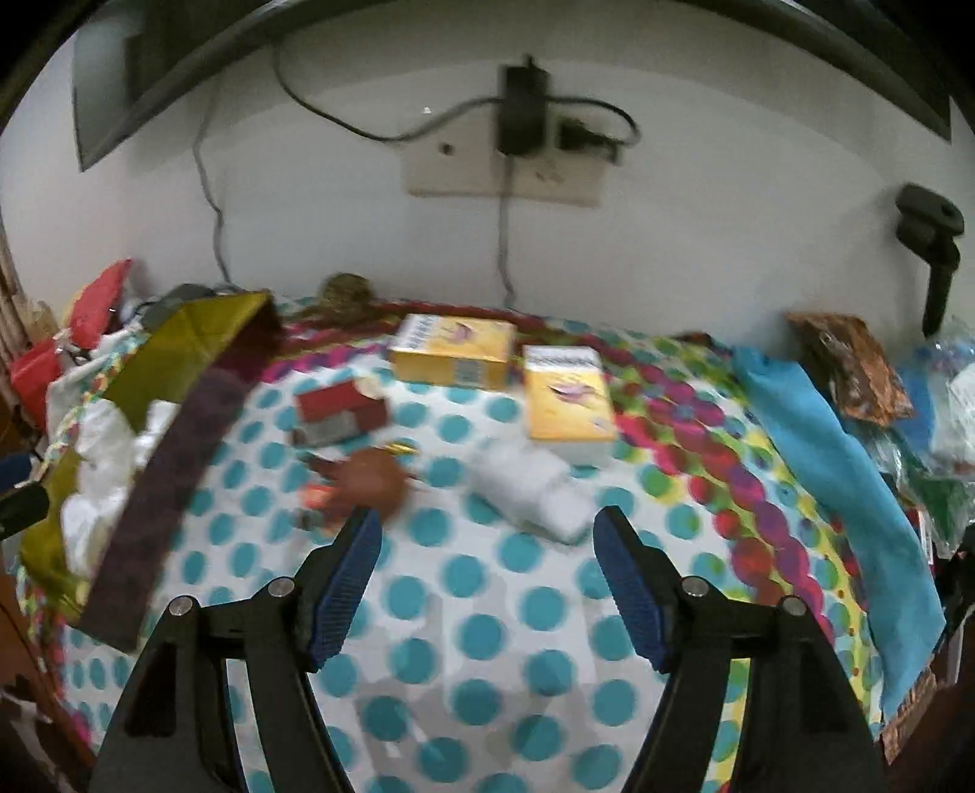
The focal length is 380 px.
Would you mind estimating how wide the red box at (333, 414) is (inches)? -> ~1.4 in.
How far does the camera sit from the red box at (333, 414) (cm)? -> ~22.4 cm.
